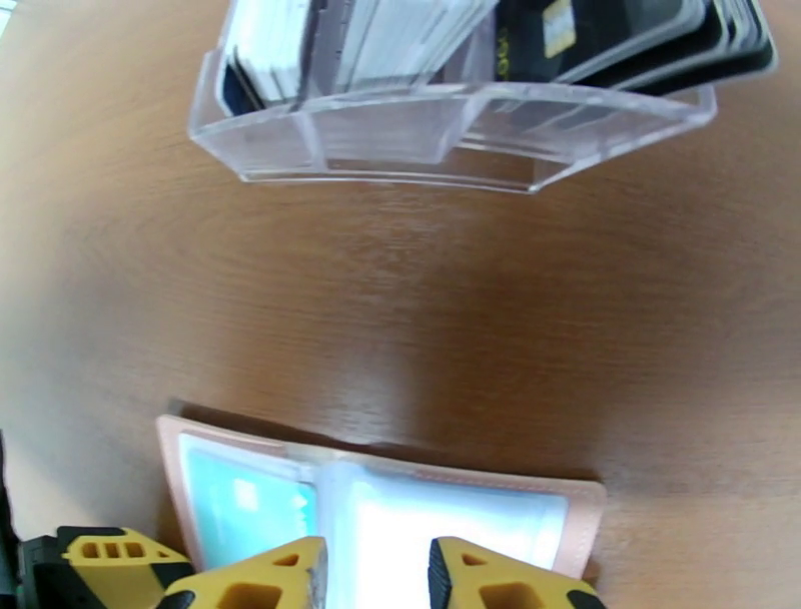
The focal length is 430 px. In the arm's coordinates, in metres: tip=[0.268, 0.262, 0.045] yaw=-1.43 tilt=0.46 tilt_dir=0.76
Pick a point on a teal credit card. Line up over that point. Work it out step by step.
Teal credit card: pixel (248, 510)
Spot straight below the gripper: (433, 481)
Offset right in the image ~ -0.068 m
Offset up in the image ~ -0.022 m
Image right, in the arm's axes = (cos(yaw), sin(yaw)) = (cos(-1.43), sin(-1.43)) = (0.140, -0.990)
Image up, in the arm's axes = (-sin(yaw), cos(yaw)) = (0.990, 0.140)
Move = offset right * image right + offset up * image up = -0.068 * (0.140, -0.990) + (-0.022) * (0.990, 0.140) = (-0.031, 0.064) m
Target = tip + move = (0.268, 0.262) + (-0.031, 0.064) = (0.237, 0.326) m
Distance to move = sqrt((-0.031)**2 + 0.064**2) = 0.071 m
Already lined up (within 0.02 m)? 0.071 >= 0.02, so no
